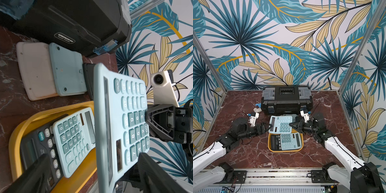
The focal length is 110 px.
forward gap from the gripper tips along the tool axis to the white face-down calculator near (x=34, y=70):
16.9 centimeters.
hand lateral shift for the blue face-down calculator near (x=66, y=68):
Left by 6.9 centimeters.
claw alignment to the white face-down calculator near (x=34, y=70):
Left by 12.6 centimeters; up by 2.9 centimeters.
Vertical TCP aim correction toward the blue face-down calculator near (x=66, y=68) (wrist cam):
Up.
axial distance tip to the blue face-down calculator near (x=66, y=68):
21.0 centimeters.
